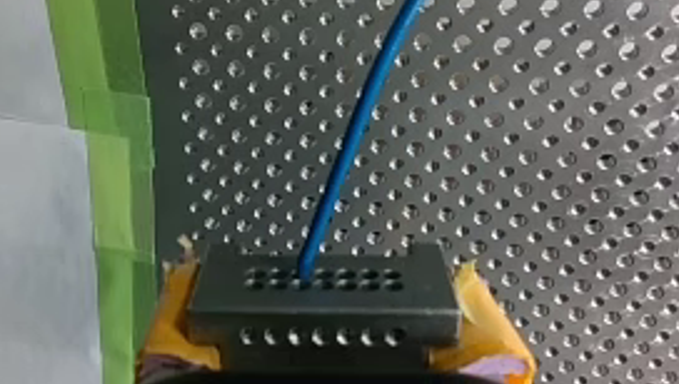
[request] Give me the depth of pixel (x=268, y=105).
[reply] 41.6 cm
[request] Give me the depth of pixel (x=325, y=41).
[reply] 39.3 cm
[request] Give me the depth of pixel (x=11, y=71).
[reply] 42.7 cm
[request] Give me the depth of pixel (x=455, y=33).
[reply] 38.2 cm
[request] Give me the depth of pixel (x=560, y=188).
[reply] 41.5 cm
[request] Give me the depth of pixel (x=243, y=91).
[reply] 41.1 cm
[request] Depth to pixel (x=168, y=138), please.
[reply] 43.2 cm
